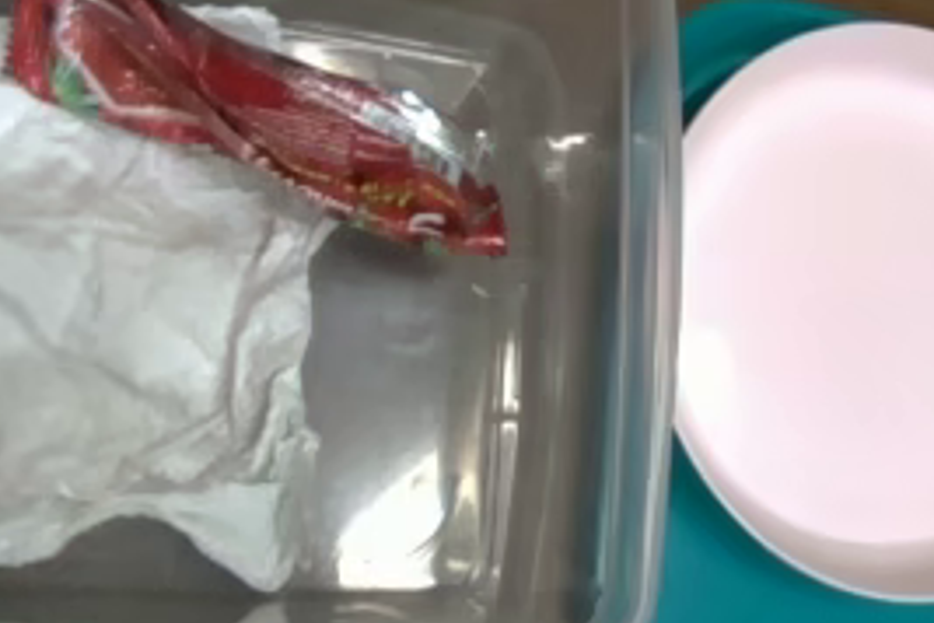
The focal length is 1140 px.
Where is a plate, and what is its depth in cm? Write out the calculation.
Position in the image: (914, 348)
Opposite edges: (903, 600), (925, 34)
Size in pixels = √((925 − 903)² + (600 − 34)²) = 566 px
Physical size ≈ 18.5 cm
Depth = focal length × physical size ÷ size in pixels = 1140 × 18.5 ÷ 566 = 37.3 cm
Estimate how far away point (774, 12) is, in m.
0.36
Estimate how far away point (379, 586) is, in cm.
32.6
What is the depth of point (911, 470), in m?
0.38
